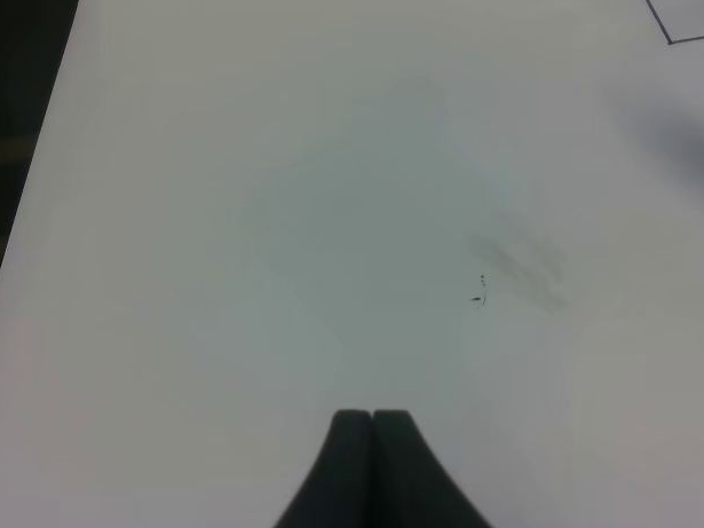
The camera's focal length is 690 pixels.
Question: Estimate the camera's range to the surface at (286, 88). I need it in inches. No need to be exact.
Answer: 19in.

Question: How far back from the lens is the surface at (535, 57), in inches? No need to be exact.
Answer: Its depth is about 19in.

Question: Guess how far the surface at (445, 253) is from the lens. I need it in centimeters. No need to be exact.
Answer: The surface at (445, 253) sits about 40cm away.

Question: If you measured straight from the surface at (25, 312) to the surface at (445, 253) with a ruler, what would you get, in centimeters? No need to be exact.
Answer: About 25cm apart.

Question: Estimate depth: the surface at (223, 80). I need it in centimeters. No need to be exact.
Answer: About 50cm.

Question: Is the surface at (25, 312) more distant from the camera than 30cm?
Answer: Yes

